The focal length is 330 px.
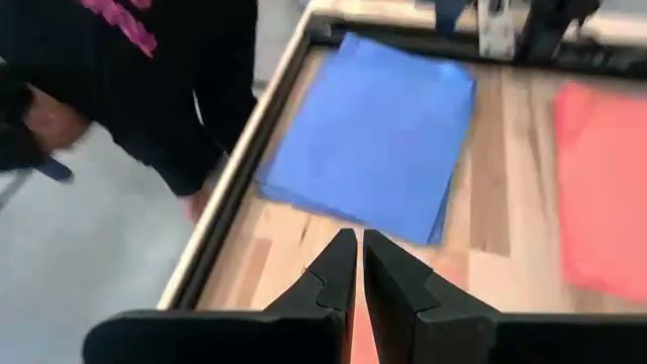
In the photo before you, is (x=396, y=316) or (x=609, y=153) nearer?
(x=396, y=316)

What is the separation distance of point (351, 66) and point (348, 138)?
0.157m

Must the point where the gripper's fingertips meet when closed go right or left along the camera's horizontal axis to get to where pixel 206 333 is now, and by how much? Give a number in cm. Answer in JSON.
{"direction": "left", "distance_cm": 2.3}

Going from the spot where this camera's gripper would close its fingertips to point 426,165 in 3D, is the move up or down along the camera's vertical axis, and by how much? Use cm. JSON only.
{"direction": "up", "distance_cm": 4.5}

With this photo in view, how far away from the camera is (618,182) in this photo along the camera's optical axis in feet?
1.317

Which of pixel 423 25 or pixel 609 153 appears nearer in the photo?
pixel 609 153

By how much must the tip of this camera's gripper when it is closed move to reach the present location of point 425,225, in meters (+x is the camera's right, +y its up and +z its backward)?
(0.106, -0.029, -0.273)

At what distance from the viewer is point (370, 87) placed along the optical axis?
20.43 inches

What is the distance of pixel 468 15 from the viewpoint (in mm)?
595

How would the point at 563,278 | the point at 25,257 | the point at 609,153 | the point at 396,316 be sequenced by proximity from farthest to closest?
1. the point at 25,257
2. the point at 609,153
3. the point at 563,278
4. the point at 396,316

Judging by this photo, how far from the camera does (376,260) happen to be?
0.083 meters

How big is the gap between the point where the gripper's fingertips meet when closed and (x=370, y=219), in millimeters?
286

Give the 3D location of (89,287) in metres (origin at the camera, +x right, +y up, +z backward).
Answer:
(-0.928, -0.402, -1.270)

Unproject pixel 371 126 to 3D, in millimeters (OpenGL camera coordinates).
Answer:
(66, 84, -473)

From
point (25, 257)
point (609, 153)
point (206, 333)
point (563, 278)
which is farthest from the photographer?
point (25, 257)

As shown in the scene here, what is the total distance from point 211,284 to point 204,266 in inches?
0.85

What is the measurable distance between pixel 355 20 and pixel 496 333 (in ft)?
2.123

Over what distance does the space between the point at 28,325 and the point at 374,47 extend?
1544mm

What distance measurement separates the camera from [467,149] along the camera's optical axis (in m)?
0.442

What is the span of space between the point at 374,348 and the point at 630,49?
1.927 feet

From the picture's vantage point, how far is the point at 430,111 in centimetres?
48.3

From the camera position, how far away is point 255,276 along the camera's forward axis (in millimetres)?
364

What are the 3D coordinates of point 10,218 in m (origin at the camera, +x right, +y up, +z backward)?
(-1.424, -0.152, -1.463)

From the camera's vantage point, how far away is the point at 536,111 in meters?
0.473

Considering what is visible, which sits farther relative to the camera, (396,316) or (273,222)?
(273,222)

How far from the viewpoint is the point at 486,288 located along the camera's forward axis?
341mm

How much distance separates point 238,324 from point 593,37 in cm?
69.8
